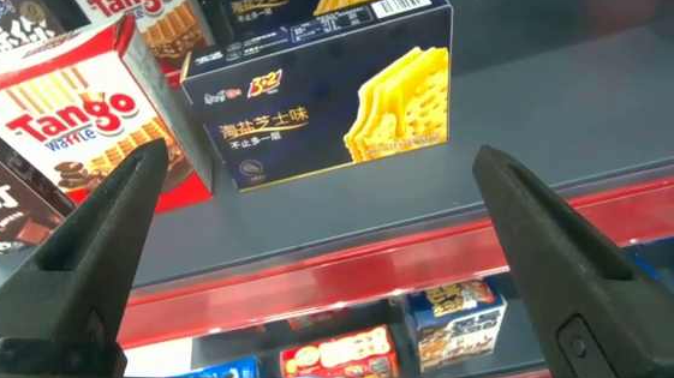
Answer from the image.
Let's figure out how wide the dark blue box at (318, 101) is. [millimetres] 105 mm
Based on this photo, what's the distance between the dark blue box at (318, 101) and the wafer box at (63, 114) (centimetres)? 15.4 cm
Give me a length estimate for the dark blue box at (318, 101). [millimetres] 160 mm
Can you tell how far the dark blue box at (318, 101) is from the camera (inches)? 9.9 in
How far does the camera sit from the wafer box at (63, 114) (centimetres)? 22.5 cm
